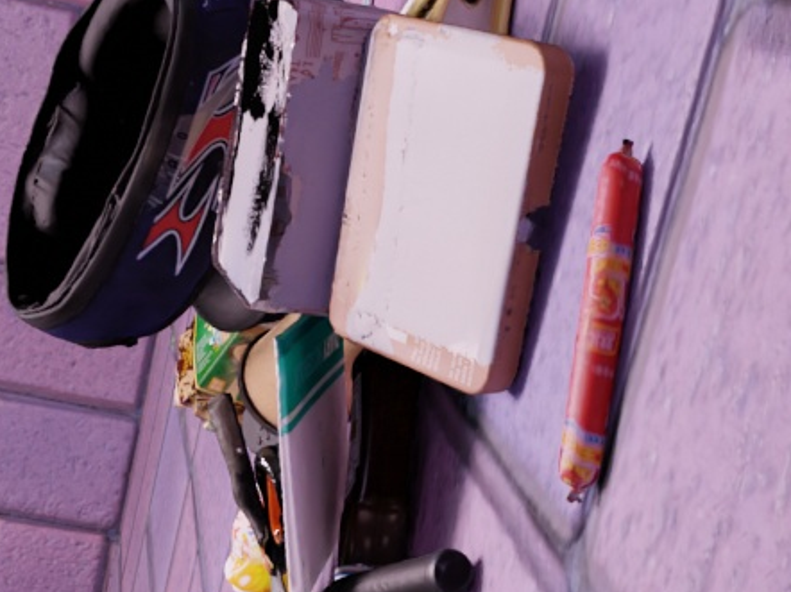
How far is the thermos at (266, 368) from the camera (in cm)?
114.7
